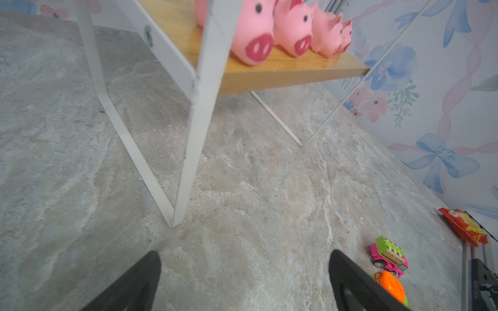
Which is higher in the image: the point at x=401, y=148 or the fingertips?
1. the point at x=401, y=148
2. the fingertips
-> 1. the point at x=401, y=148
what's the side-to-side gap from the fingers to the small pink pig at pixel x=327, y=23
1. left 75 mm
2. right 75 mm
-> 2. right 75 mm
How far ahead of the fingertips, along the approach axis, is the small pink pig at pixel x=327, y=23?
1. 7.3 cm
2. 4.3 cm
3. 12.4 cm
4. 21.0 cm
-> 3. 12.4 cm
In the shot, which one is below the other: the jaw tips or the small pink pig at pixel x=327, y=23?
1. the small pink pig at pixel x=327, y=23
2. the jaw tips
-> 2. the jaw tips
